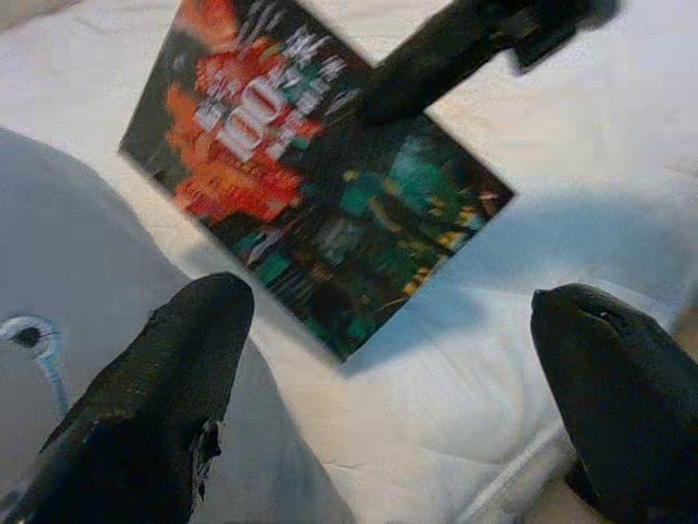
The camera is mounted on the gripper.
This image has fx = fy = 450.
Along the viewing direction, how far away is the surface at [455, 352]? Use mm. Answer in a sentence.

The camera is 311 mm from the surface at [455, 352].

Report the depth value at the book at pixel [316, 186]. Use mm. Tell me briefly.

Somewhere near 251 mm.

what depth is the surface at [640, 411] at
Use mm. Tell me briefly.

Maybe 68 mm.

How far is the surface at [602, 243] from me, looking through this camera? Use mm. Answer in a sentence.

That's 357 mm.

